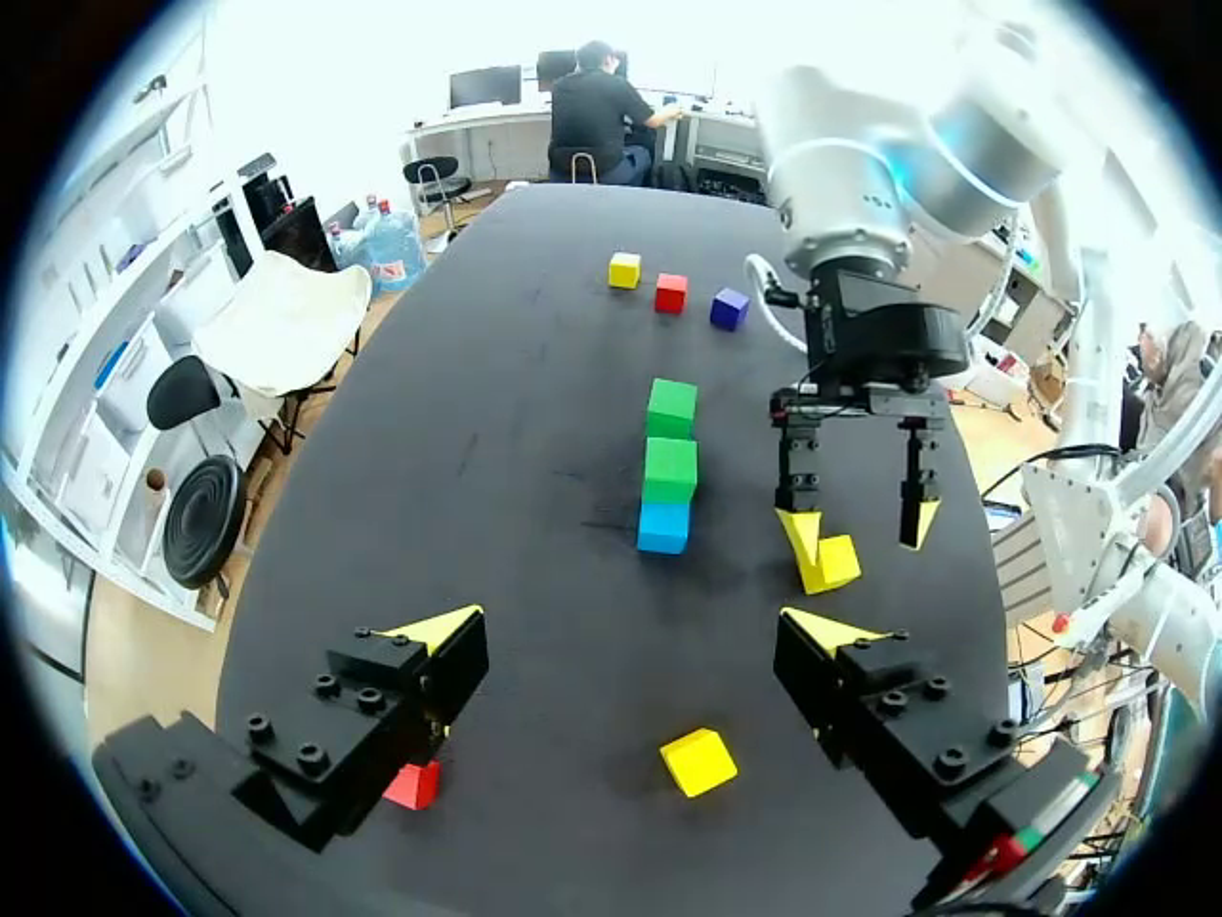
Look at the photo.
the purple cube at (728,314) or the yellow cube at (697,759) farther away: purple cube
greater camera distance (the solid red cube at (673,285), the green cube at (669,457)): solid red cube
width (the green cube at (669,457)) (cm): 2.9
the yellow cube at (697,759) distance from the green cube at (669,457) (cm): 17.6
